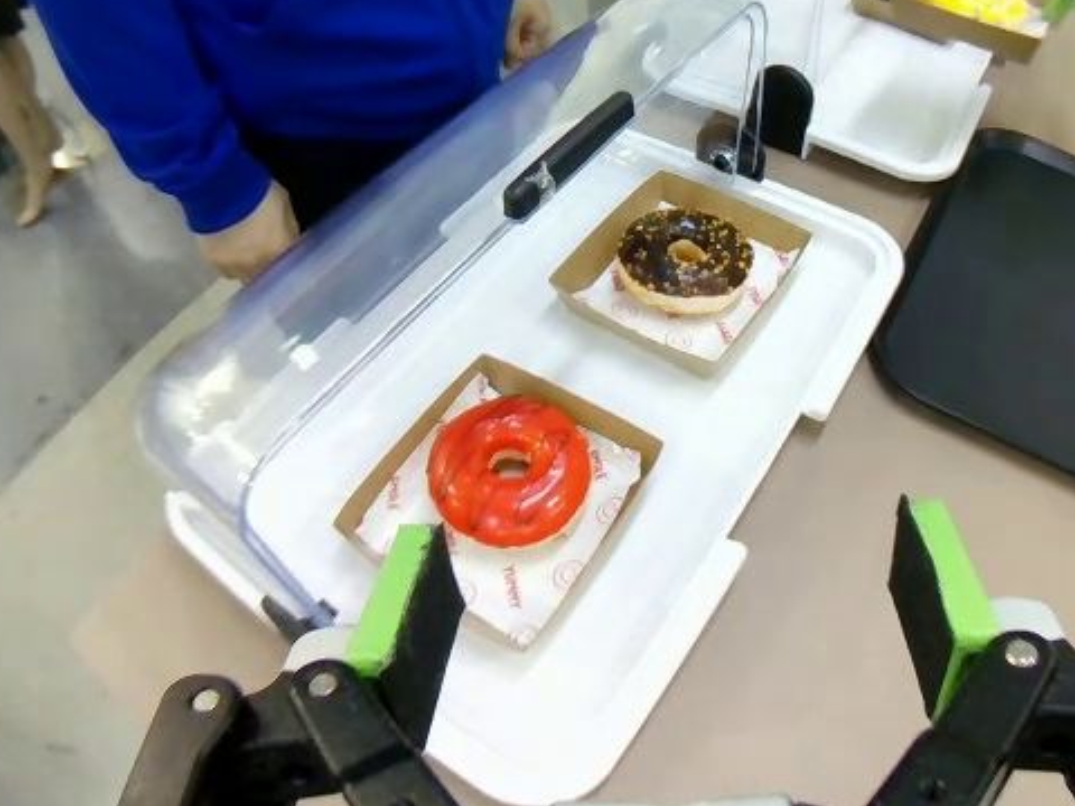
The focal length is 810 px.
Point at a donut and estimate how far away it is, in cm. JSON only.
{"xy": [509, 464], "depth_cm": 45.3}
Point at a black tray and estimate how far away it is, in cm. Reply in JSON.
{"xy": [1051, 312], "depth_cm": 55.8}
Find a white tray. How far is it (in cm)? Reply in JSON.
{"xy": [903, 95], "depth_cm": 73.7}
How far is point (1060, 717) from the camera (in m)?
0.082
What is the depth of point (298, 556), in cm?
43.2
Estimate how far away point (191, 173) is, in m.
0.490
